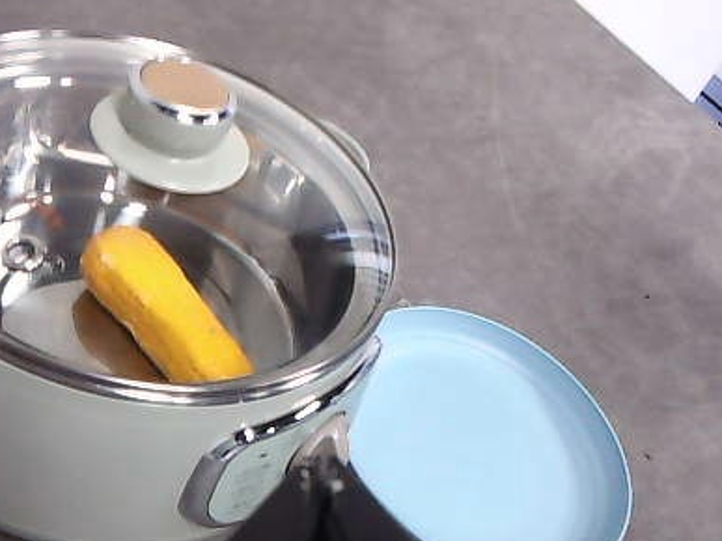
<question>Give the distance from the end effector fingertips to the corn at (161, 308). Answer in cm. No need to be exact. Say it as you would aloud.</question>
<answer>twenty-eight centimetres</answer>
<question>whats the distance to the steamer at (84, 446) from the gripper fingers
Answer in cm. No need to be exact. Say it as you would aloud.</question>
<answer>twenty-one centimetres</answer>
